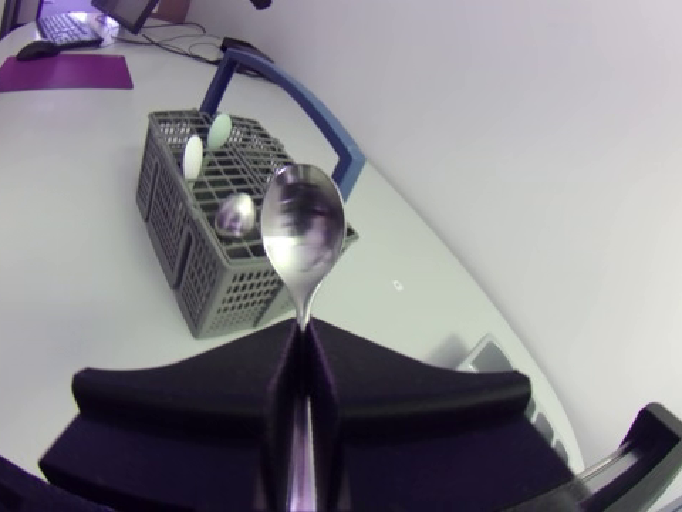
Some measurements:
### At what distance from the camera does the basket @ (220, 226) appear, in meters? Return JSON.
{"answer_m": 0.217}

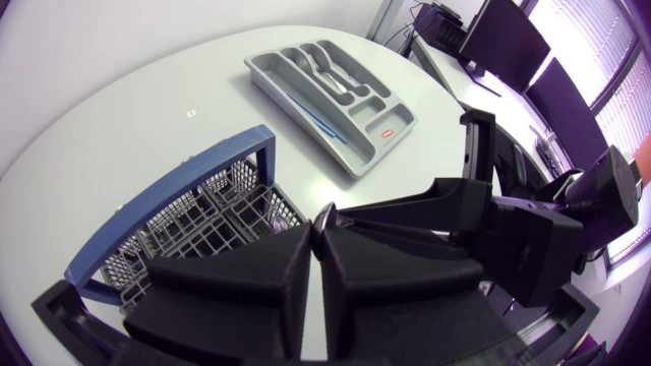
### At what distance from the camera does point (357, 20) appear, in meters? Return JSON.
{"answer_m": 1.039}

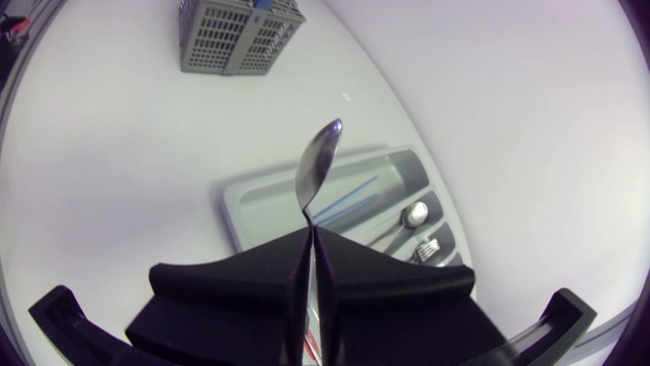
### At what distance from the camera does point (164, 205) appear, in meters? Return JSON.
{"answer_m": 0.187}

